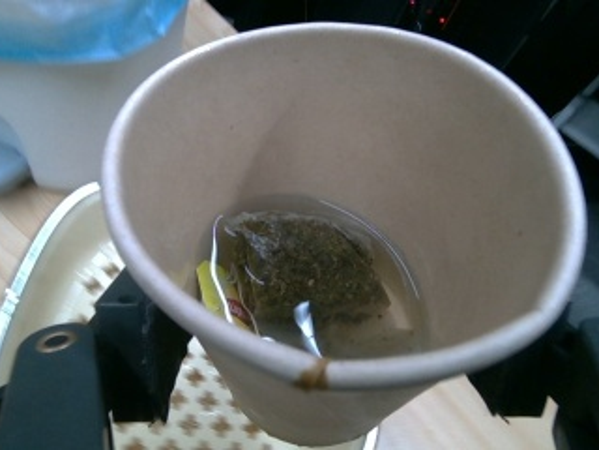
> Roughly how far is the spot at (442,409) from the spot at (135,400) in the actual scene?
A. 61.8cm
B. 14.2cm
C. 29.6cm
C. 29.6cm
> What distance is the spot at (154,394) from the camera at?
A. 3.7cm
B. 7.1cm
B. 7.1cm
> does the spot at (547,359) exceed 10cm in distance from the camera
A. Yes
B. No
B. No
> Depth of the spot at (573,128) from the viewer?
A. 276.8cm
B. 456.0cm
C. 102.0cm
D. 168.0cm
D. 168.0cm
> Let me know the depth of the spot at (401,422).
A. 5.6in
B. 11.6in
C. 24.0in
B. 11.6in
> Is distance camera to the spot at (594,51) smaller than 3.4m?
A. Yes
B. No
A. Yes
